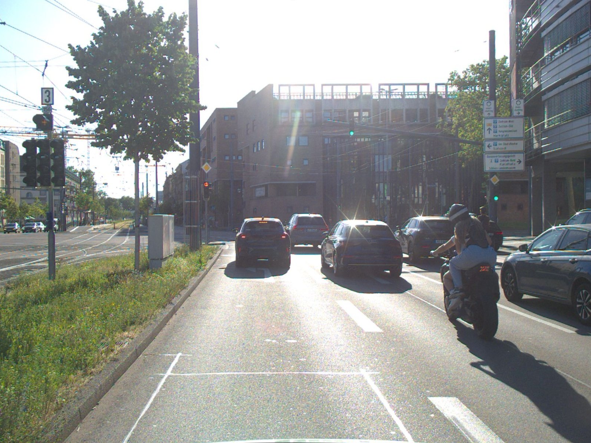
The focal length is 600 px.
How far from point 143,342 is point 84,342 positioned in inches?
28.0

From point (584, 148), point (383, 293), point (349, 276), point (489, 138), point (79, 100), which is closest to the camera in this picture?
point (383, 293)

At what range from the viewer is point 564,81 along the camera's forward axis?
97.6ft

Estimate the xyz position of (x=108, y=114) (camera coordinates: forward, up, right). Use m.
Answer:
(12.88, 2.21, -4.05)

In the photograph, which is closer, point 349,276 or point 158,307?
point 158,307

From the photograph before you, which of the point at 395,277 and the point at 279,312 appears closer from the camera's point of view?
the point at 279,312

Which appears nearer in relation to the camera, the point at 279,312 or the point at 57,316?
the point at 57,316

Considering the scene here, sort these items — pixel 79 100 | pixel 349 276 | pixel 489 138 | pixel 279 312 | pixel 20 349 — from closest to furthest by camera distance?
pixel 20 349 → pixel 279 312 → pixel 79 100 → pixel 349 276 → pixel 489 138

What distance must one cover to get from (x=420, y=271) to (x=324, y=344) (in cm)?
1005

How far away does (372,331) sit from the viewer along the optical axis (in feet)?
26.4

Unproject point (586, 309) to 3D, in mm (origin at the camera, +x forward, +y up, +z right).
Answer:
(9023, -1258, 4372)

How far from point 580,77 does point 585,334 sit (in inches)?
903

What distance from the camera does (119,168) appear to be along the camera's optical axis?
50.7 meters

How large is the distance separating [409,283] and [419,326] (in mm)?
5602

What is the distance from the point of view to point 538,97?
36.5m

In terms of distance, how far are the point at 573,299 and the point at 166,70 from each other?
351 inches

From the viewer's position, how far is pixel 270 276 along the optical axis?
15286 mm

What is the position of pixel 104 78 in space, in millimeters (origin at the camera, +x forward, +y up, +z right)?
(12835, 2942, -4123)

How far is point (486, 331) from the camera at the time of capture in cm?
774

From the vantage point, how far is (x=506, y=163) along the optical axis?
33.5m

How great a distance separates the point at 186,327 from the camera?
8.24m

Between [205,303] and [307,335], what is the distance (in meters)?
3.22

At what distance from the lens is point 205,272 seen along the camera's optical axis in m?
15.0
